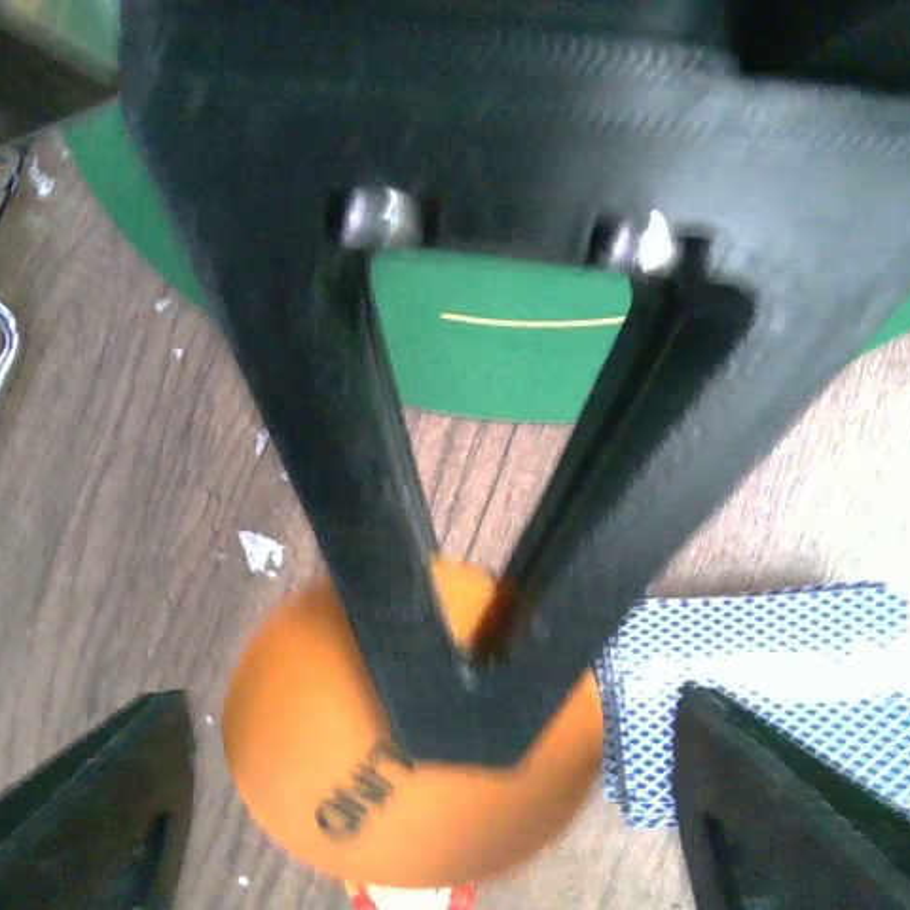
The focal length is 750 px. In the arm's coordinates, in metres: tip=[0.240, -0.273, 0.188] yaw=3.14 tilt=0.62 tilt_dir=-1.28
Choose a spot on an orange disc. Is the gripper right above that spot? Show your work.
Orange disc: pixel (321, 776)
Where the gripper would land: (433, 732)
Error right in the picture ≈ -0.014 m
Error up in the picture ≈ -0.006 m
Picture right, in the arm's axes = (cos(yaw), sin(yaw)) = (cos(3.14), sin(3.14)) = (-1.000, 0.002)
Picture up, in the arm's axes = (-sin(yaw), cos(yaw)) = (-0.002, -1.000)
Move = error right · picture right + error up · picture up = -0.014 · (-1.000, 0.002) + (-0.006) · (-0.002, -1.000) = (0.014, 0.006) m
Target = tip + move = (0.240, -0.273) + (0.014, 0.006) = (0.254, -0.267) m
Distance to move = √(0.014² + 0.006²) = 0.015 m
Lined up (within 0.02 m)? 0.015 < 0.02, so yes
